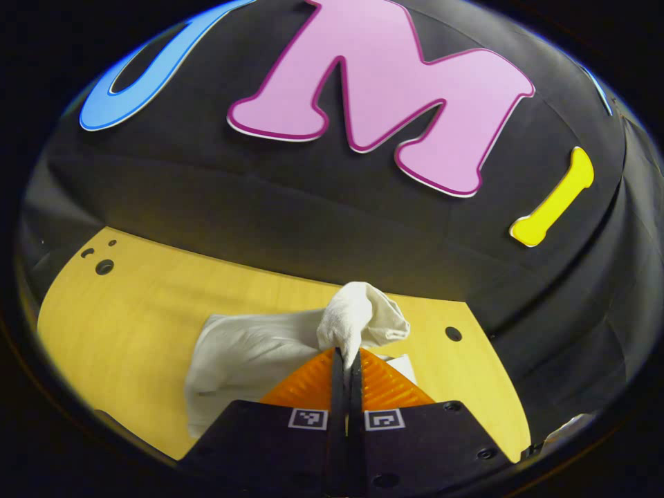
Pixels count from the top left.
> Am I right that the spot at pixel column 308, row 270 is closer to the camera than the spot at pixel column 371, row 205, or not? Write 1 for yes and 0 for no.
0
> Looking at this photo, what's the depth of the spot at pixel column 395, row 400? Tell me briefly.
About 0.070 meters from the camera.
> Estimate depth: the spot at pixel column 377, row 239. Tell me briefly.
Roughly 0.359 meters from the viewpoint.
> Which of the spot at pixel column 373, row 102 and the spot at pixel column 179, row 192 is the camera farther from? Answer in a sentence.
The spot at pixel column 179, row 192 is further.
